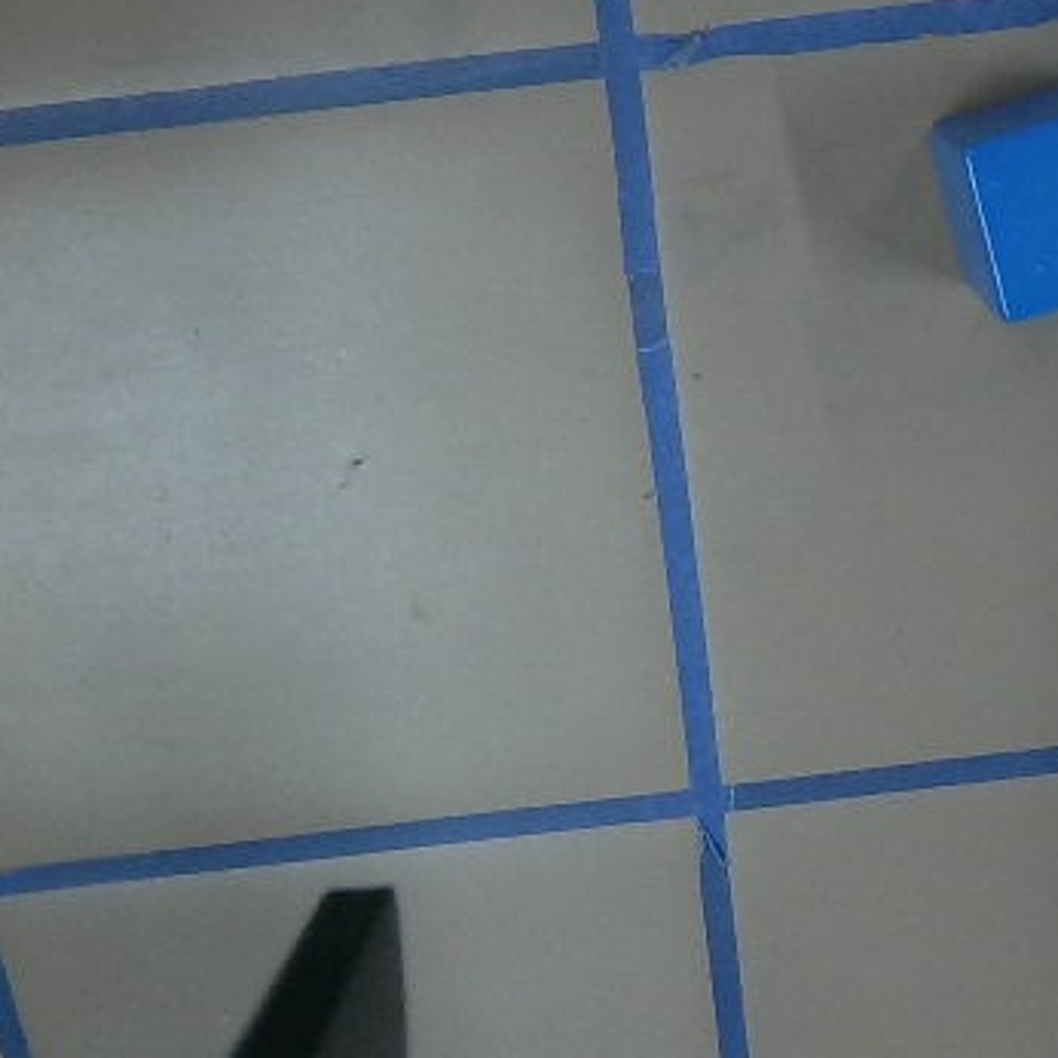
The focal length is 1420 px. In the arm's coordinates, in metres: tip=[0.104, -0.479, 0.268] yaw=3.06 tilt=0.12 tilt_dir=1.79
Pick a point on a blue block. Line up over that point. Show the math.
Blue block: pixel (1056, 181)
Where the gripper would land: (727, 389)
Error right in the picture ≈ 0.084 m
Error up in the picture ≈ 0.064 m
Picture right, in the arm's axes = (cos(yaw), sin(yaw)) = (cos(3.06), sin(3.06)) = (-0.997, 0.082)
Picture up, in the arm's axes = (-sin(yaw), cos(yaw)) = (-0.082, -0.997)
Move = error right · picture right + error up · picture up = 0.084 · (-0.997, 0.082) + 0.064 · (-0.082, -0.997) = (-0.089, -0.057) m
Target = tip + move = (0.104, -0.479) + (-0.089, -0.057) = (0.015, -0.536) m
Length of the move = √((-0.089)² + (-0.057)²) = 0.106 m
Already lined up (within 0.02 m)? 0.106 ≥ 0.02, so no
